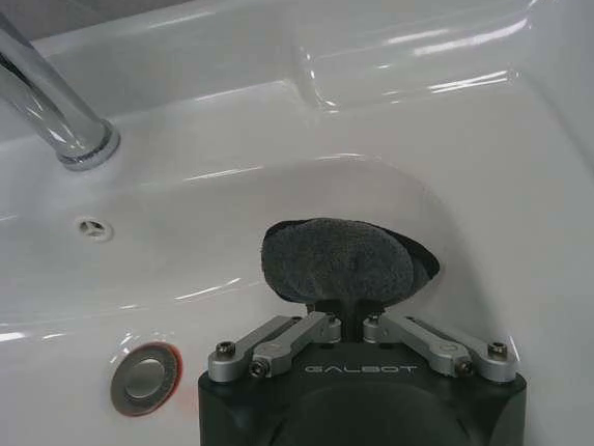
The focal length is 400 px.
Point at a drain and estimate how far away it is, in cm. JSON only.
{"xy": [95, 229], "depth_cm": 30.8}
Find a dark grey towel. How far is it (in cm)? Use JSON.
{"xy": [376, 258], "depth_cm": 17.8}
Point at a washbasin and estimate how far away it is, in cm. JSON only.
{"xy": [469, 108], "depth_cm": 27.3}
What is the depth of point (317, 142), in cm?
29.2
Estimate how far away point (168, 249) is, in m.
0.32
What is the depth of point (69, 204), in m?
0.30
